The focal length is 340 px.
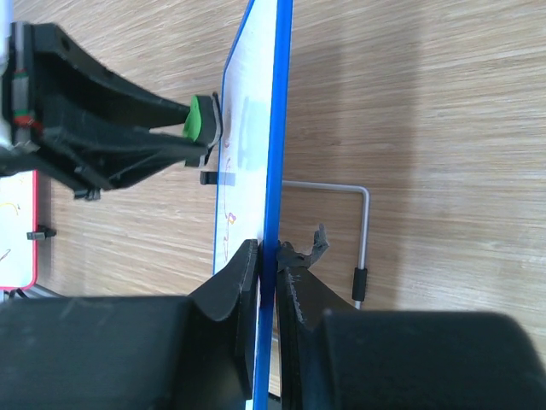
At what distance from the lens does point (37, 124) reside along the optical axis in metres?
0.180

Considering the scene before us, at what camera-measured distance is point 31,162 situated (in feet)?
0.646

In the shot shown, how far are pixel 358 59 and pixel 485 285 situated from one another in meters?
0.193

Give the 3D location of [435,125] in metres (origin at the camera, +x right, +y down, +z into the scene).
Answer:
(0.116, -0.056, 0.238)

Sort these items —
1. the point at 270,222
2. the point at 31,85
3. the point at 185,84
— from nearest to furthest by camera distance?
1. the point at 270,222
2. the point at 31,85
3. the point at 185,84

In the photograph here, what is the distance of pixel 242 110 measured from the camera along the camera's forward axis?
0.657 ft

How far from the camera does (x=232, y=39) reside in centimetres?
34.5

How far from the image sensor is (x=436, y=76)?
0.777ft

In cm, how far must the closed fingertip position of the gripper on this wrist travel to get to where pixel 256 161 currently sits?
3.9

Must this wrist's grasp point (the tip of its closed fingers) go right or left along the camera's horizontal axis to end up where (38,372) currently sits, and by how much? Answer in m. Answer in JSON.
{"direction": "left", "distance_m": 0.018}

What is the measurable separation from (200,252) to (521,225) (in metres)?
0.299

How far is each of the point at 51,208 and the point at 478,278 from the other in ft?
2.161

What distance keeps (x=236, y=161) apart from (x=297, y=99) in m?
0.119

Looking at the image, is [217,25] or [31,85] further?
[217,25]

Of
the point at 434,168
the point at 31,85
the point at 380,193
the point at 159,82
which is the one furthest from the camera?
the point at 159,82

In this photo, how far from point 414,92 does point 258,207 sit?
17.2cm

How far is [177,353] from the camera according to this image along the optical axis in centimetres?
3.7

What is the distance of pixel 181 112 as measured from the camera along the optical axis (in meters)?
0.266

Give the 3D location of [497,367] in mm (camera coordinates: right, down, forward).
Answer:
(20, 15, 30)

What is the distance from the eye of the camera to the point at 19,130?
7.02 inches

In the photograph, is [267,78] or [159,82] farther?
[159,82]

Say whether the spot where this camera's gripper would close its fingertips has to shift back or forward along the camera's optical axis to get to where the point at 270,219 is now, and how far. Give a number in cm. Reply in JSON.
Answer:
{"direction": "back", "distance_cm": 2.4}

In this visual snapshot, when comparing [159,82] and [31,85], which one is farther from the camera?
[159,82]

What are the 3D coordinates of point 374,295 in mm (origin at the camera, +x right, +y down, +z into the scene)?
(80, 73, 268)

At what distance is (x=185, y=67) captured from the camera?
386 millimetres

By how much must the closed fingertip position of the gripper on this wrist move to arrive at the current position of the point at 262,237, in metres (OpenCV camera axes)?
(-0.002, -0.005, -0.022)

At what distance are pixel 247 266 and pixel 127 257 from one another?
41.3 cm
